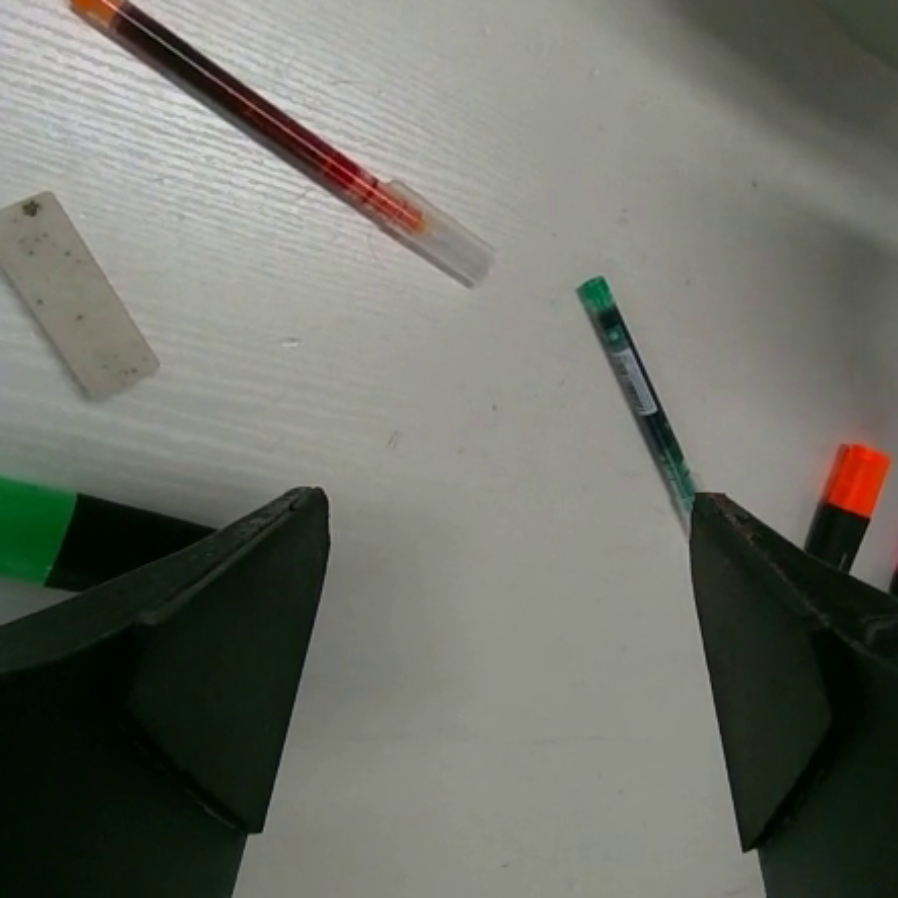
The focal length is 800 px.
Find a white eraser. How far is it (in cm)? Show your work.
Pixel: (33, 240)
Edges: (10, 206), (125, 387)
Span in pixels = √((125 − 10)² + (387 − 206)²) = 214 px
True span ≈ 5.4 cm
Depth = focal length × true span / span in pixels = 800 × 5.4 / 214 = 20.2 cm
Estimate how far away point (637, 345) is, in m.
0.32
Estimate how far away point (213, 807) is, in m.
0.10
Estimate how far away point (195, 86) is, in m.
0.23
